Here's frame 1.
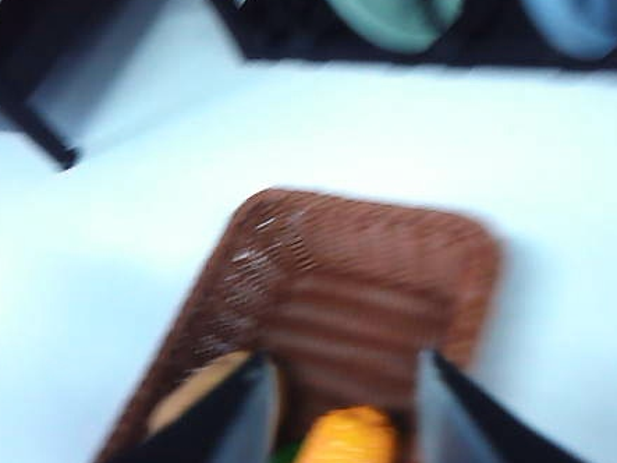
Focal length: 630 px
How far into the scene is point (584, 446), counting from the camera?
about 34.4 cm
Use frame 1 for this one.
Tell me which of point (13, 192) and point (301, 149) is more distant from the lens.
point (13, 192)
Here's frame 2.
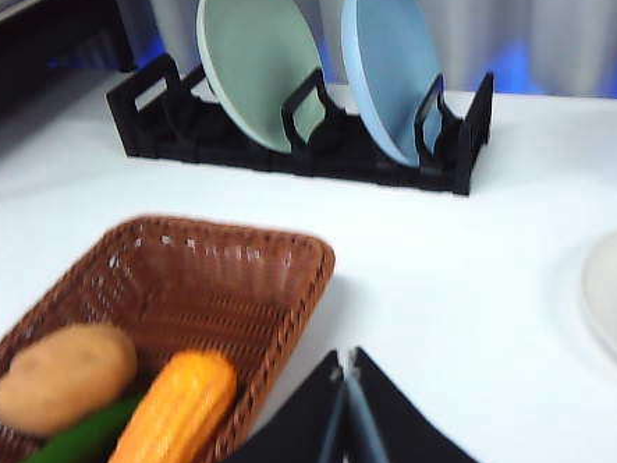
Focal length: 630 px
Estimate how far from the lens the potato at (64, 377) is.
about 39.6 cm
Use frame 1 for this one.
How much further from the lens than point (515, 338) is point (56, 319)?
about 15.8 cm
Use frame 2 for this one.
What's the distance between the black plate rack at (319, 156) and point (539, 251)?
about 25.3 cm
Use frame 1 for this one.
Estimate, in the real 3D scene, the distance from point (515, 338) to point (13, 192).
about 53.3 cm
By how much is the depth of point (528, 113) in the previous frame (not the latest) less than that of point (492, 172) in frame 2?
16.2 cm
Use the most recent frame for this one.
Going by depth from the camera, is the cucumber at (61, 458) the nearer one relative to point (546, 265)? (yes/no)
yes
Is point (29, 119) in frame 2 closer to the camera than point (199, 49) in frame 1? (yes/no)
no
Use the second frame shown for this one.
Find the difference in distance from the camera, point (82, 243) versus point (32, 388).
about 24.3 cm
